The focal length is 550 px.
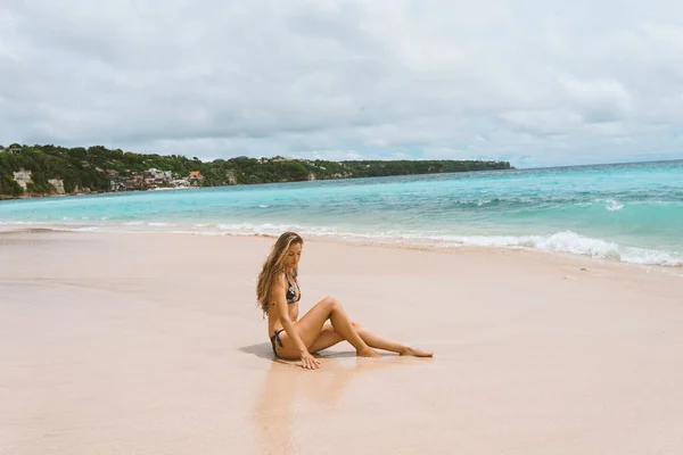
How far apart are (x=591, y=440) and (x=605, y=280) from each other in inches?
247

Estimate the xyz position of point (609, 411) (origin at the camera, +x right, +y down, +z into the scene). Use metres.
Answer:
(1.69, 1.16, 3.44)

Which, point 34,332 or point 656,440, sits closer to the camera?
point 656,440

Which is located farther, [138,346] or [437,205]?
[437,205]

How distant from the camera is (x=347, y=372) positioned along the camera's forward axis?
14.3 feet

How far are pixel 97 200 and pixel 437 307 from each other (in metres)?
72.0

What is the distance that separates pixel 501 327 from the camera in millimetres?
5957

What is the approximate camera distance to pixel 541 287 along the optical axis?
8.18 metres

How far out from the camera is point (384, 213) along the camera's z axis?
26.3m

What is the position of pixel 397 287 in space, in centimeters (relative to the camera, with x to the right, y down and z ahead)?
(86, 91, 833)

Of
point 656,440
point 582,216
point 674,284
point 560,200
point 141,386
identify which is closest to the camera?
point 656,440

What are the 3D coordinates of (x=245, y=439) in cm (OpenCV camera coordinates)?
(-52, 116, 298)

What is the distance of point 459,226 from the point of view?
18312 millimetres

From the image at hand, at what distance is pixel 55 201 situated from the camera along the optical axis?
73.8 meters

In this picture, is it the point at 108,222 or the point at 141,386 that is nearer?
the point at 141,386

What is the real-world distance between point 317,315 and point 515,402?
6.33ft

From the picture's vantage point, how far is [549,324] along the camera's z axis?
6.02 m

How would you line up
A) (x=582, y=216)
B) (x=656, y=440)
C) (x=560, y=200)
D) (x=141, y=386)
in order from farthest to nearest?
(x=560, y=200), (x=582, y=216), (x=141, y=386), (x=656, y=440)

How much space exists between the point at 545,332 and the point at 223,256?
8444 millimetres

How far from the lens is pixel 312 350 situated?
5.02 meters

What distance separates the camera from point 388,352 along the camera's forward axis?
16.8 feet

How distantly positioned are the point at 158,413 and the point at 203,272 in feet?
22.1

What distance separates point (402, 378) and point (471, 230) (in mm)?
13528
